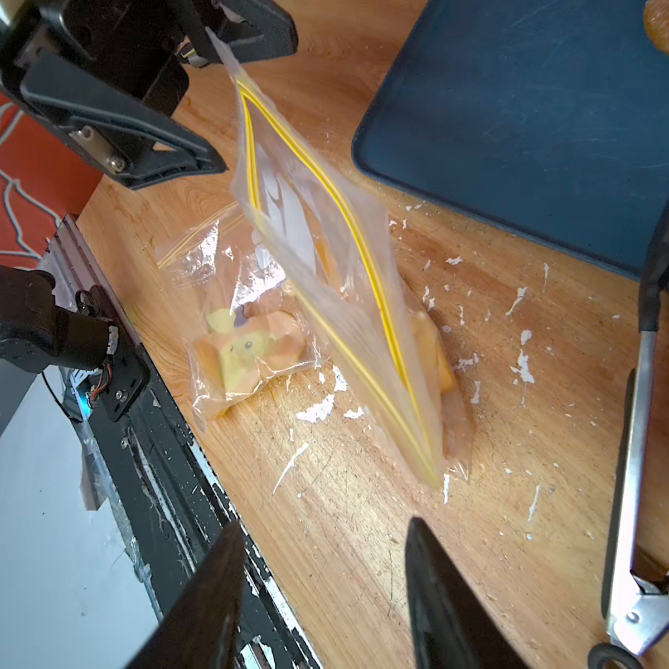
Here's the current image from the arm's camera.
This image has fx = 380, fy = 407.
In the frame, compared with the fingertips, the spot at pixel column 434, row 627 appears lower.
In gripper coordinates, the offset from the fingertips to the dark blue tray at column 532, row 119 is 14.9 centimeters to the right, 9.2 centimeters up and 24.7 centimeters forward.
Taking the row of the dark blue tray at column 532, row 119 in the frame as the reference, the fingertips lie below it.
